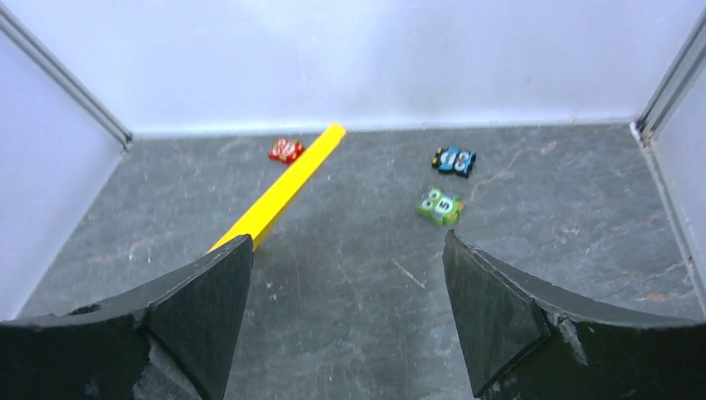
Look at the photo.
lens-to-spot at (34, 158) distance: 76.9 cm
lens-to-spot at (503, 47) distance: 58.8 cm
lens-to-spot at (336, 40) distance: 63.4 cm
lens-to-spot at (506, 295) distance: 8.8 cm
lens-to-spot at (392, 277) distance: 56.3 cm
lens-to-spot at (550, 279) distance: 51.0 cm
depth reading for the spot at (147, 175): 82.9 cm
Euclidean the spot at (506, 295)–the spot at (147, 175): 90.3 cm
